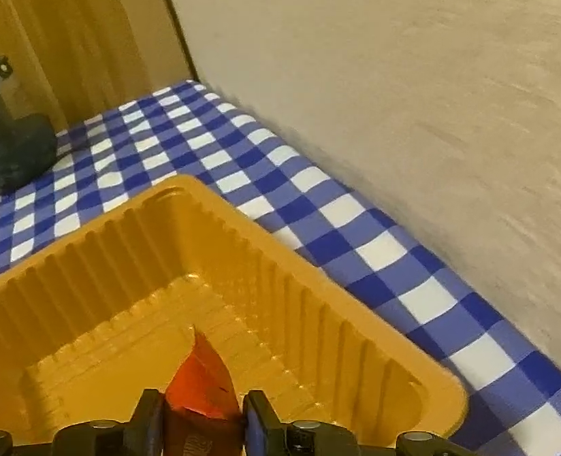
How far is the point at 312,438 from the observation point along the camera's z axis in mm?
92

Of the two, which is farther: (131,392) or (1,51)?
(1,51)

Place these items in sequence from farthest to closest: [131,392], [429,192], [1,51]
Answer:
[1,51] → [429,192] → [131,392]

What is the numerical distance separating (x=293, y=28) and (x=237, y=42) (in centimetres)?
15.0

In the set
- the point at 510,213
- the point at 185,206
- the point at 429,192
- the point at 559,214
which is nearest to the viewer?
the point at 559,214

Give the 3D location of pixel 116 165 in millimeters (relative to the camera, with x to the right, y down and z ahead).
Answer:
(-182, -72, 549)

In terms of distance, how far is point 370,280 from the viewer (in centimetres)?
31.9

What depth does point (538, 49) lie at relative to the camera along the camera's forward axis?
180 mm

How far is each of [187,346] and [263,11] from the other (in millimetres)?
285

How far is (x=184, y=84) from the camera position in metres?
0.710

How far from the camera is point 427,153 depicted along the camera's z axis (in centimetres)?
29.3

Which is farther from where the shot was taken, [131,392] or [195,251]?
[195,251]

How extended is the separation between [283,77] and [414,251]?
20.5 centimetres

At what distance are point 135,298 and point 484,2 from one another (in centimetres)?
29.0

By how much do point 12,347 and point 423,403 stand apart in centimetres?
27.5

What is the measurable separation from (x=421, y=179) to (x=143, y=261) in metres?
0.196

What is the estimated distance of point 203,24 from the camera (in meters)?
0.589

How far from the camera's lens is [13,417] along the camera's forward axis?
0.267m

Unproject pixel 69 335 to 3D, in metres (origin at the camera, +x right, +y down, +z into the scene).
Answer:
(-0.148, 0.075, 0.331)

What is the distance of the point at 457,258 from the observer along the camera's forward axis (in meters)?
0.308

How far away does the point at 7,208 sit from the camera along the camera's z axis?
54.1 centimetres

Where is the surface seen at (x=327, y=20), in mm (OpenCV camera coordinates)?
(35, -141, 327)

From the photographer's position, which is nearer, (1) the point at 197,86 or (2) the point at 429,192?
(2) the point at 429,192
